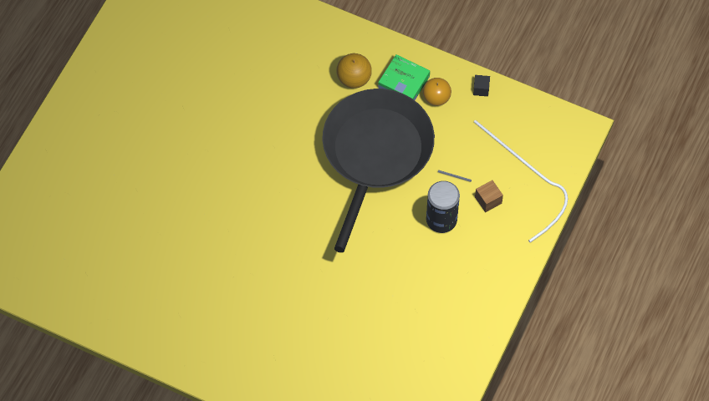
The straight-line distance between the box at column 404, row 77 and the cube at column 482, row 85 is 17 cm.
Measured from the camera, point column 213, row 133 is 438 cm away.
The estimated depth of the cube at column 482, row 85 from the camera is 439 cm.
